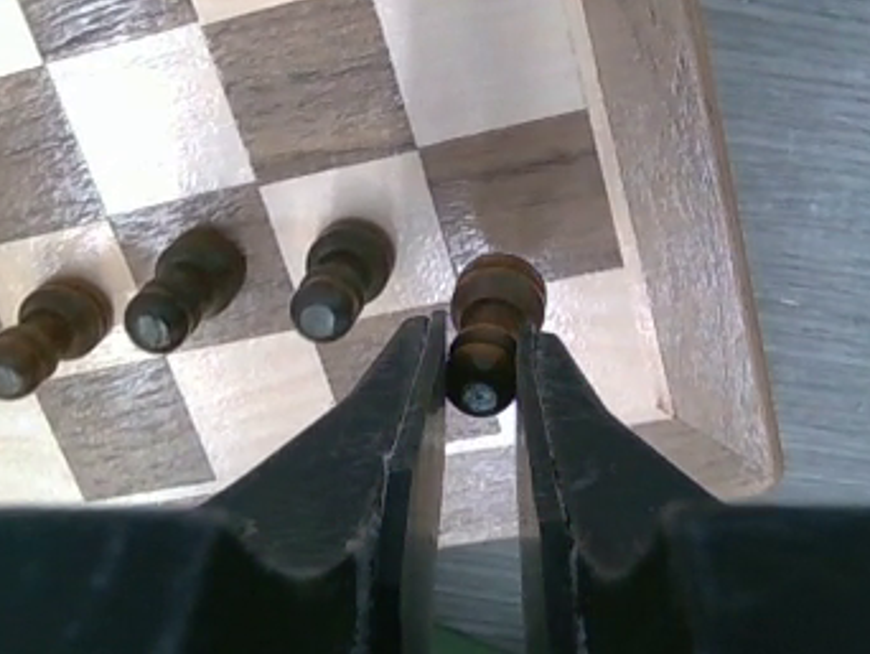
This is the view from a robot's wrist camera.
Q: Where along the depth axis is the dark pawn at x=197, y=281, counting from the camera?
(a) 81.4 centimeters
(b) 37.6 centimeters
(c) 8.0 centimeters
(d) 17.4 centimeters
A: (d) 17.4 centimeters
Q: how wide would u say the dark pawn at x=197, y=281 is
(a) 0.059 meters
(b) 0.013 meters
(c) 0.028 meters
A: (b) 0.013 meters
